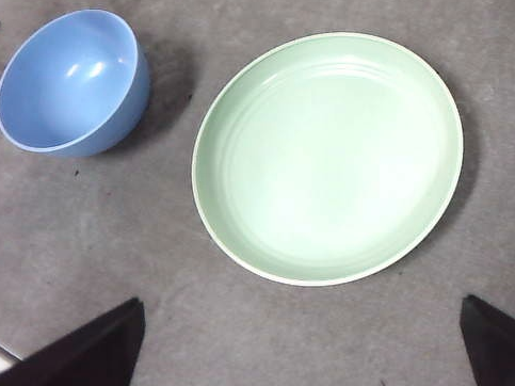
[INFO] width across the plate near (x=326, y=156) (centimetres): 20.0
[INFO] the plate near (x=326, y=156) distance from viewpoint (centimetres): 36.9
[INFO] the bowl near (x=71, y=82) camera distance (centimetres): 45.3
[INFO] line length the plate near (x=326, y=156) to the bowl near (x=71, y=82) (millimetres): 260
